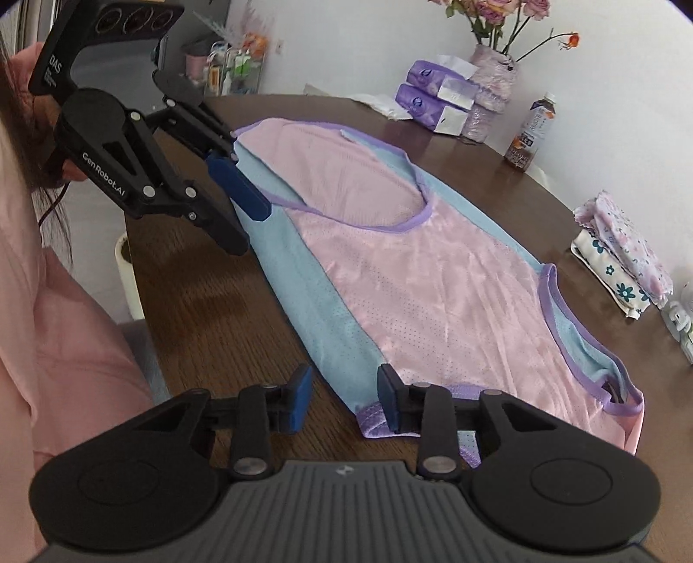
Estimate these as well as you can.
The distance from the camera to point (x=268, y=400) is 9.2 centimetres.
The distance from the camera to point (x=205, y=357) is 16.7 centimetres.
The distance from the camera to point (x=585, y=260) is 40.7 centimetres.
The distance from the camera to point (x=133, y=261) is 19.6 centimetres.
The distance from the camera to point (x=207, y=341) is 17.5 centimetres.
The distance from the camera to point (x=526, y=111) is 60.8 centimetres.
